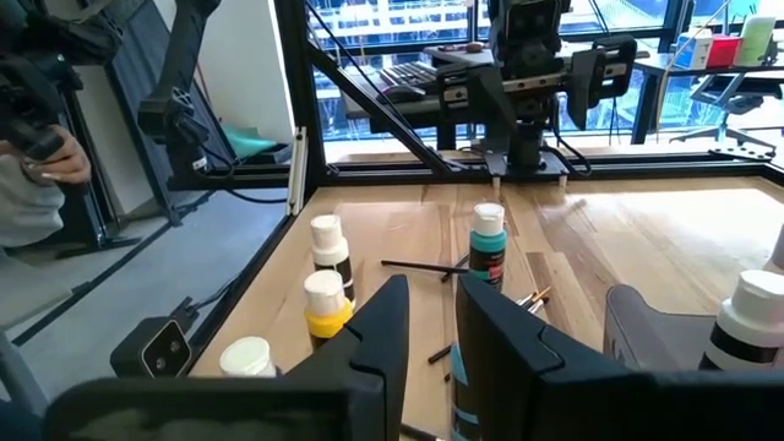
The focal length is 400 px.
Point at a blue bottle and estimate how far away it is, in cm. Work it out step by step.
Pixel: (488, 233)
Opposite edges: (470, 245), (504, 248)
Size in pixels = √((504 − 470)² + (248 − 245)²) = 34 px
Actual size ≈ 3.1 cm
Depth = focal length × actual size / size in pixels = 400 × 3.1 / 34 = 36.5 cm
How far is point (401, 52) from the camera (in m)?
3.464
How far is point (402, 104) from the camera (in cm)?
98.8
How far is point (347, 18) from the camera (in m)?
3.394
